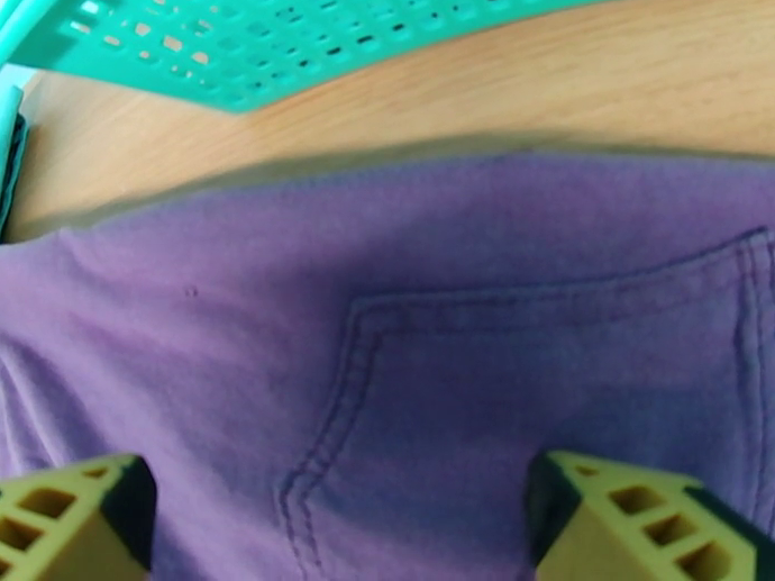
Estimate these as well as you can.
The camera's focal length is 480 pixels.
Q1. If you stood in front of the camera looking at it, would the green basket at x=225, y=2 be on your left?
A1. no

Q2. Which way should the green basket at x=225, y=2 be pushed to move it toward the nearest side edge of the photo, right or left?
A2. left

